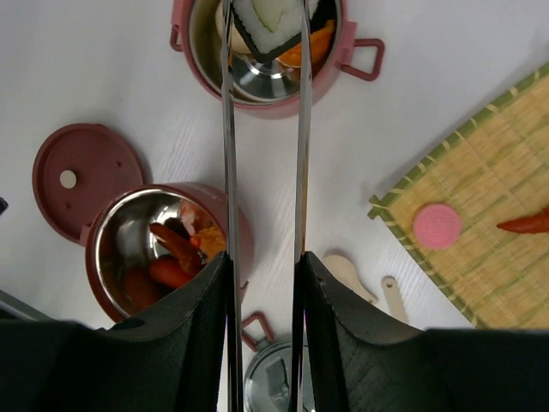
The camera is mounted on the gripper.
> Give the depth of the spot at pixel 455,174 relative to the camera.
32.0 centimetres
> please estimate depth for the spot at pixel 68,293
43.0 centimetres
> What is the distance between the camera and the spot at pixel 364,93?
33.2 centimetres
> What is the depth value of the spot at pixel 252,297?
38.3 centimetres
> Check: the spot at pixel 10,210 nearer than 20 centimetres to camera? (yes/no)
no
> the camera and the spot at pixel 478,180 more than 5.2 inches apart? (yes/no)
yes
